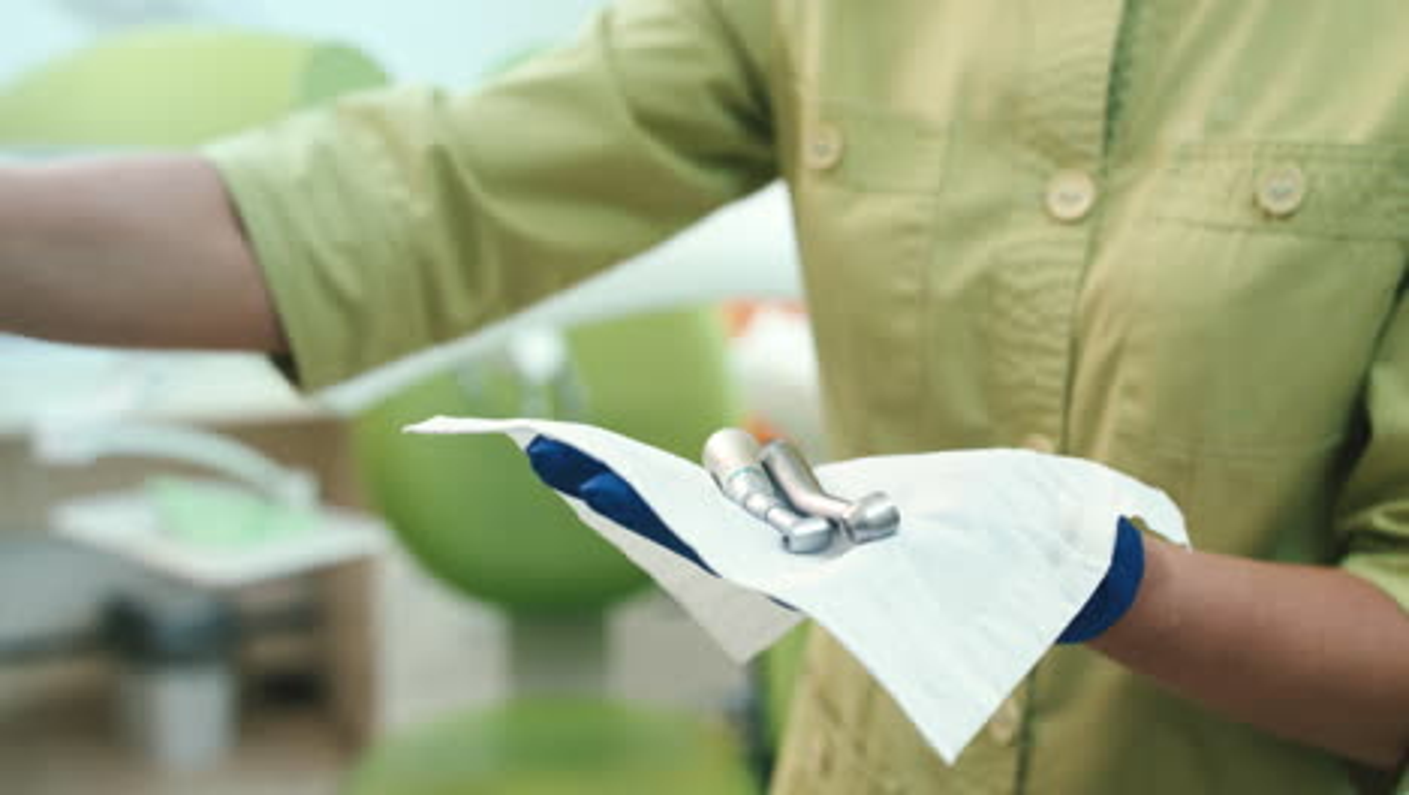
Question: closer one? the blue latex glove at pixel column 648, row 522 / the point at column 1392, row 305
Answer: the blue latex glove at pixel column 648, row 522

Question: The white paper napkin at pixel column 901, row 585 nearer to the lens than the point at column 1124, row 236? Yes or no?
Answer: yes

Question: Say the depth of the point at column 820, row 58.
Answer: about 34.6 in

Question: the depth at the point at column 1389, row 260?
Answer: about 29.9 in

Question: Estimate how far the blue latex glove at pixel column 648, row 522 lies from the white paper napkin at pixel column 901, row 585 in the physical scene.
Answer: about 3.1 in

